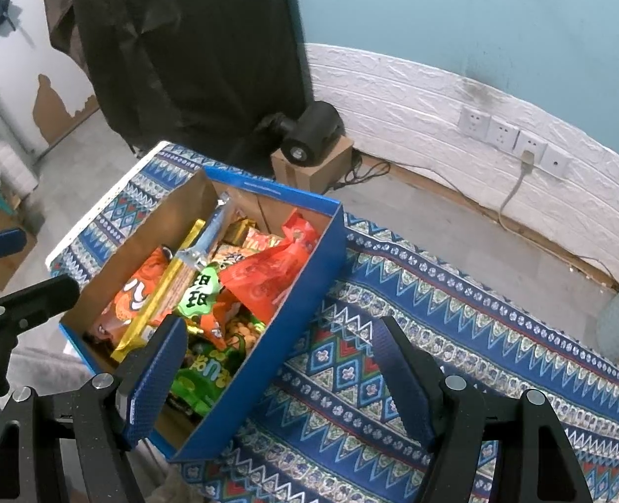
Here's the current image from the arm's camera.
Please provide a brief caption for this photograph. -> Robotic grippers beside a box of snacks
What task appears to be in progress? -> Handling packaged snacks in a box
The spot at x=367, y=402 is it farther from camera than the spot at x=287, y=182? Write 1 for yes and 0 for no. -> 0
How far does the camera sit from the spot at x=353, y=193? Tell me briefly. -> 0.984 m.
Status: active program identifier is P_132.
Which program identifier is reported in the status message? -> The reported program identifier is P_132.
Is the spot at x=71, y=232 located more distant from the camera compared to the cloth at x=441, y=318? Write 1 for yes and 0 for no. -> 1
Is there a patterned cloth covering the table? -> Yes, a patterned cloth covers the table.
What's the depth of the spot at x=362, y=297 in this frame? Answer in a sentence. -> It's about 0.363 m away.
